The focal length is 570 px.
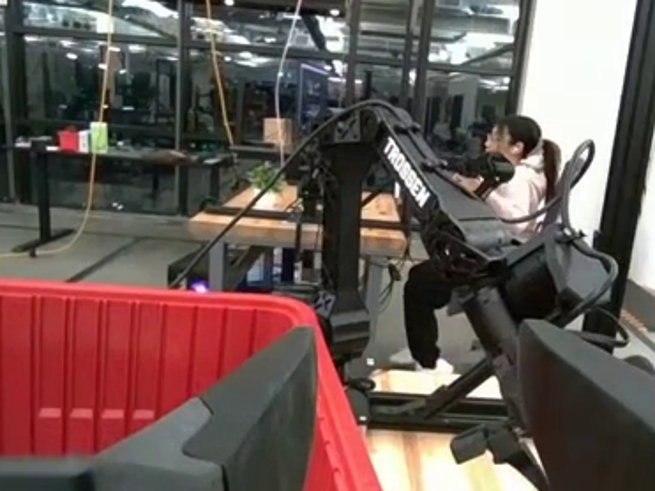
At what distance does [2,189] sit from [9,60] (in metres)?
1.068

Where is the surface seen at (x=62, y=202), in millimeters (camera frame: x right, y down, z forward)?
(-2158, -352, 4847)

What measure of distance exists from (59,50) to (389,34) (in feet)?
8.694

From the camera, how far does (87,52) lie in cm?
472.5

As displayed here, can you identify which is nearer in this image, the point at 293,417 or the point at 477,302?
the point at 293,417

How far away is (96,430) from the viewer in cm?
64.0

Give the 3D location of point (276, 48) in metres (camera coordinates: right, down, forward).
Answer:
(-0.390, -1.536, 4.516)

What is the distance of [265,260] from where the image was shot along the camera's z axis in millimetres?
2954

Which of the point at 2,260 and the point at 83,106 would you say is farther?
the point at 83,106

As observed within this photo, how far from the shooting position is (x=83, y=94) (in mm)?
4780

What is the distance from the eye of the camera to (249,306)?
644 millimetres

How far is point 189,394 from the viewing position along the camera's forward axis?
0.650m

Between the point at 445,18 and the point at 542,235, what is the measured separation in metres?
4.509

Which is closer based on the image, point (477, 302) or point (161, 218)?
point (477, 302)

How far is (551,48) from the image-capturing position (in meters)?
4.206

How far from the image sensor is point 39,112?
15.915 ft

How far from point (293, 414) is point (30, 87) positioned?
5.470 meters

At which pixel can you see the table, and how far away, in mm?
(346, 239), 736 mm
